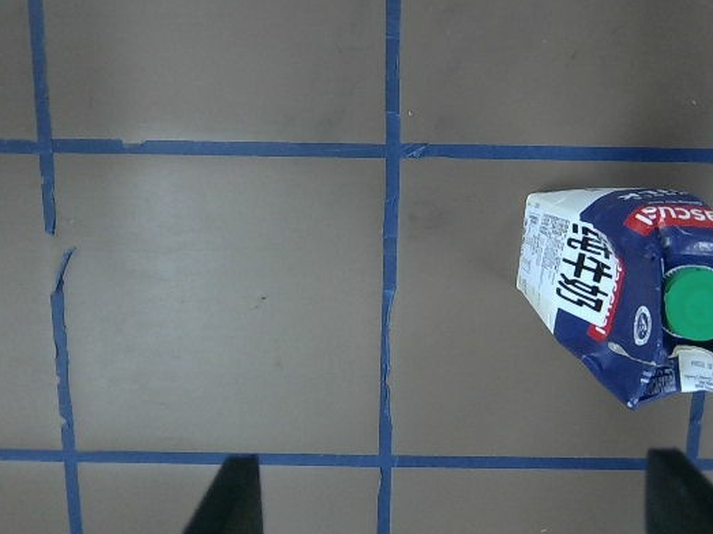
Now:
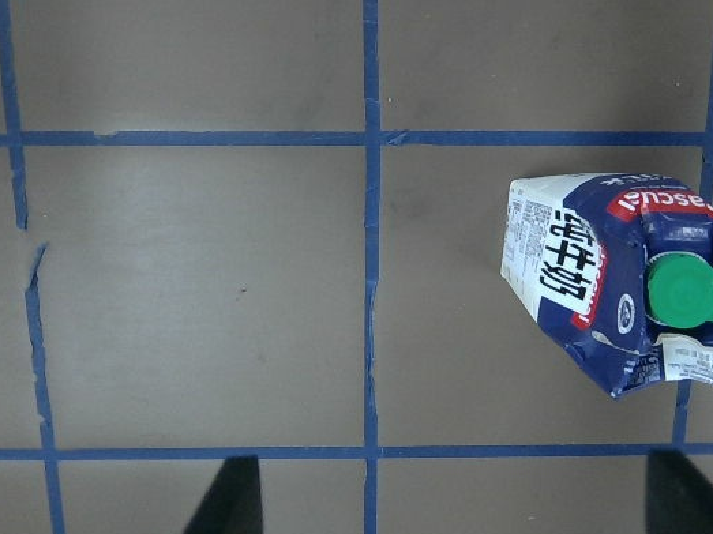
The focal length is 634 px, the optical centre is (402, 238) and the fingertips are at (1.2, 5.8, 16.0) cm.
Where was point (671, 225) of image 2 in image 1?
[687, 239]
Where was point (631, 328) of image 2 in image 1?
[648, 340]
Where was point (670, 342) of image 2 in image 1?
[685, 354]
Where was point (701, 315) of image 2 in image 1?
out of view
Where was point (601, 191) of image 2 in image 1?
[619, 205]
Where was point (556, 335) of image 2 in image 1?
[573, 346]
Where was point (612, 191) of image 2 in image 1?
[629, 205]
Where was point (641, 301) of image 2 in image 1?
[657, 313]
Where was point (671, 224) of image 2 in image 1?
[687, 238]
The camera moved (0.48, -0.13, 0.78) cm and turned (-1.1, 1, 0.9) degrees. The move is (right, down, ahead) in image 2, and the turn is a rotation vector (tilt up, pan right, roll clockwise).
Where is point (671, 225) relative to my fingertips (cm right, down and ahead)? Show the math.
Same point in image 1: (687, 239)
Lens distortion: small
With the camera's turn undone = (687, 239) rotated by (1.1, -1, -0.9) degrees = (674, 223)
Disparity in x = 674 - 671 = 3 px, too small to triangulate
Estimated depth ≈ 27.5 cm
Right of the camera = (x - centre x) × depth / focal length = (671 - 402) × 27.5 / 634 = 11.7 cm
Down from the camera = (y - centre y) × depth / focal length = (225 - 238) × 27.5 / 634 = -0.6 cm
Offset = (right, down, depth) - fingertips = (11.7, -0.6, 27.5) - (1.2, 5.8, 16.0) = (10.5, -6.4, 11.5) cm
If I closed now, would that point be between the fingertips? no
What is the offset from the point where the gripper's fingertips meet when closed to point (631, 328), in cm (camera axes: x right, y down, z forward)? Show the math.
Same point in image 1: (648, 340)
Lens distortion: small
With the camera's turn undone = (648, 340) rotated by (1.1, -1, -0.9) degrees = (636, 323)
Disparity in x = 636 - 631 = 5 px, too small to triangulate
Estimated depth ≈ 26.8 cm
Right of the camera = (x - centre x) × depth / focal length = (631 - 402) × 26.8 / 634 = 9.7 cm
Down from the camera = (y - centre y) × depth / focal length = (328 - 238) × 26.8 / 634 = 3.8 cm
Offset = (right, down, depth) - fingertips = (9.7, 3.8, 26.8) - (1.2, 5.8, 16.0) = (8.5, -2.0, 10.8) cm
If I closed now, would that point be between the fingertips? no
